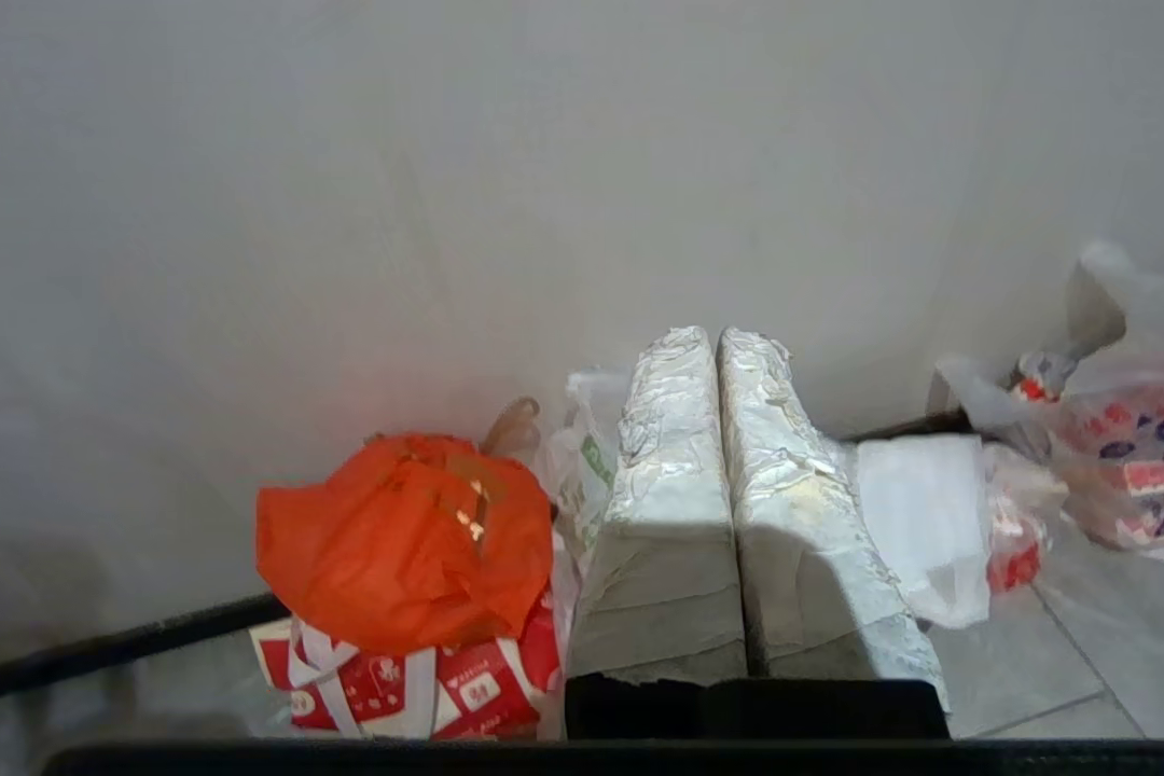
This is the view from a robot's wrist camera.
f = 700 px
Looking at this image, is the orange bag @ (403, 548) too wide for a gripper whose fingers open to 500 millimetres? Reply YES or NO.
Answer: NO
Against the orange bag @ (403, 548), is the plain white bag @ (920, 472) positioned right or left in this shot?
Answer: right
